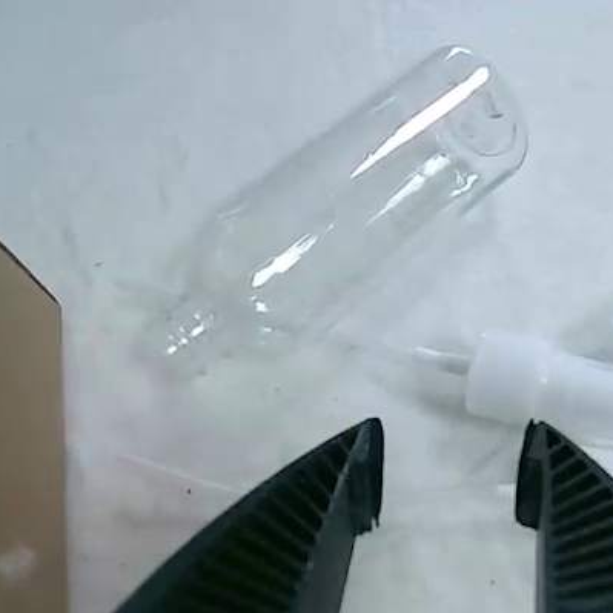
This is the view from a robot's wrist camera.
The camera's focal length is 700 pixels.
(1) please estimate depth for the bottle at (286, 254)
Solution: The bottle at (286, 254) sits about 0.212 metres away.
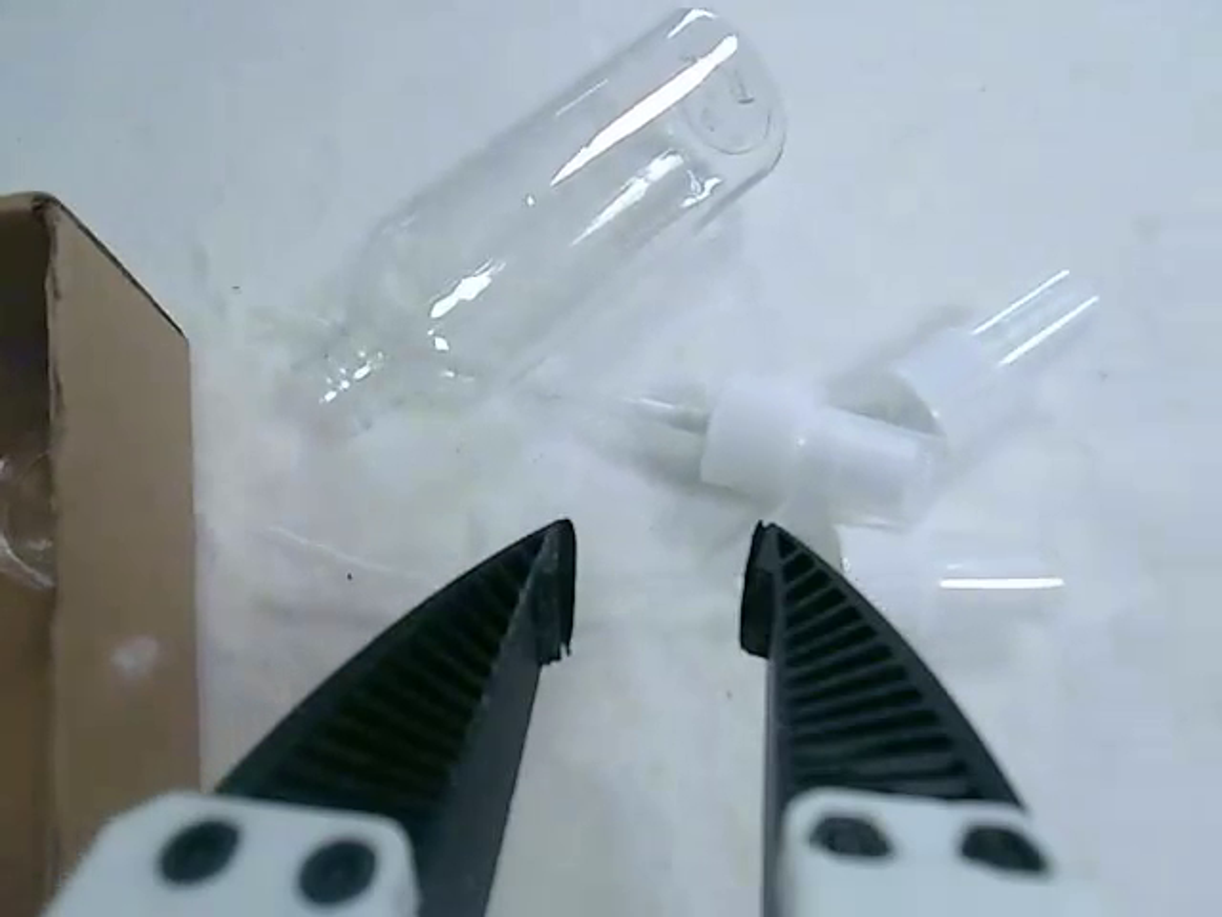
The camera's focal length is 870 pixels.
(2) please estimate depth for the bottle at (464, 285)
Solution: The bottle at (464, 285) sits about 0.207 metres away.
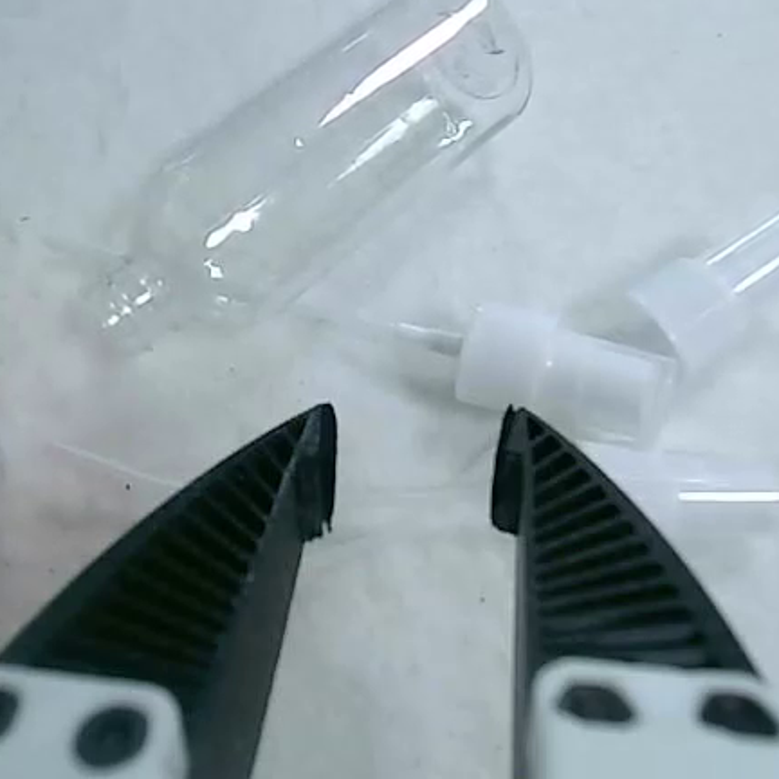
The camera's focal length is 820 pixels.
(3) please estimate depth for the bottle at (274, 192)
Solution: The bottle at (274, 192) sits about 0.214 metres away.
